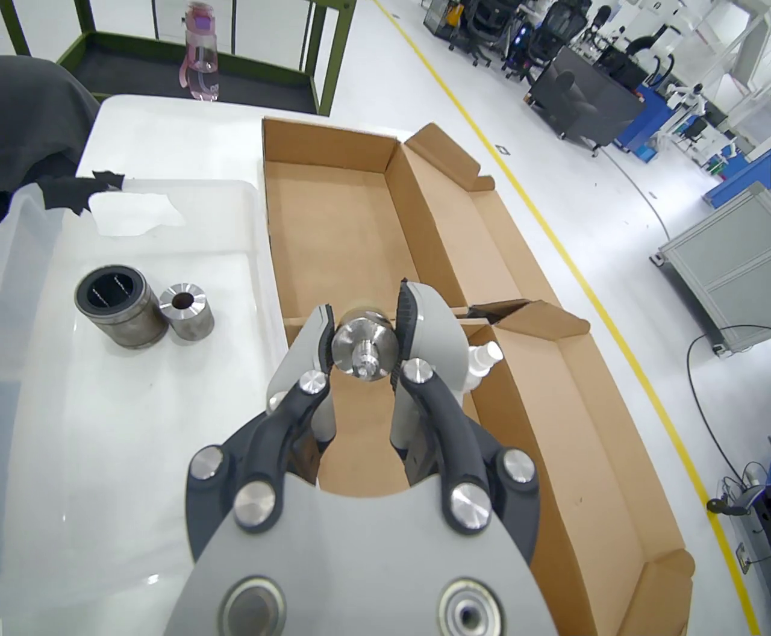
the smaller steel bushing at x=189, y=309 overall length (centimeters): 6.1
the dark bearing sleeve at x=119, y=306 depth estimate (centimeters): 22.6
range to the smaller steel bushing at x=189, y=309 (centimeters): 26.1
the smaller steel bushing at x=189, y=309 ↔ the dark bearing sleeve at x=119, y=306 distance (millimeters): 50
